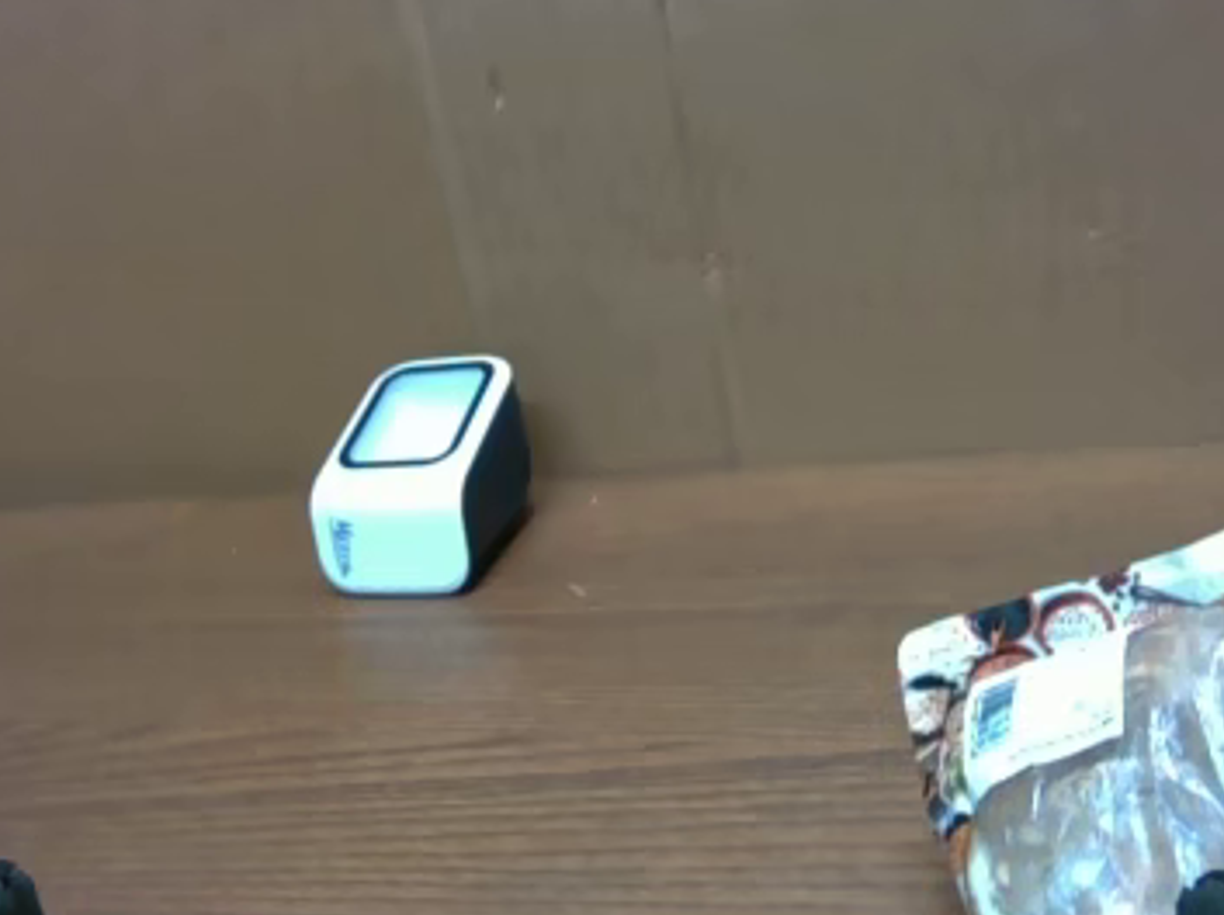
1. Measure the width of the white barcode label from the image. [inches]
Around 1.7 inches across.
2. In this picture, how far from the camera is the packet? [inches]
Roughly 9.3 inches.
